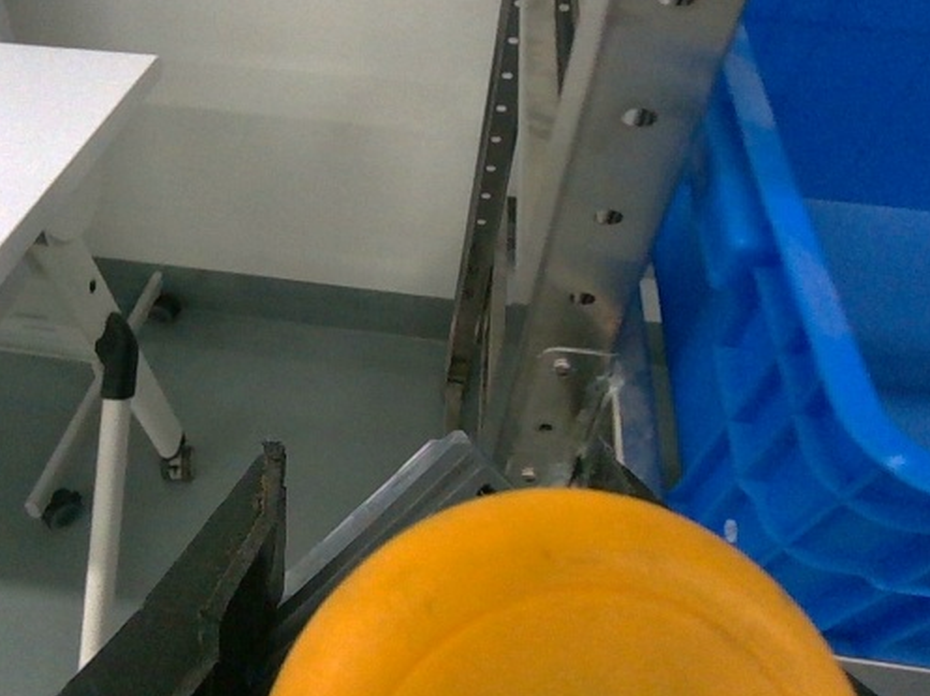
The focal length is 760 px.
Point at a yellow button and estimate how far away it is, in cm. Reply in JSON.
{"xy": [551, 614], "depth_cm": 6.3}
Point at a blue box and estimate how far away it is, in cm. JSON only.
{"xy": [805, 247], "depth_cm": 27.2}
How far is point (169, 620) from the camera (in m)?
0.069
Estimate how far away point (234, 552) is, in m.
0.077
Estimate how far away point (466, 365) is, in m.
1.255
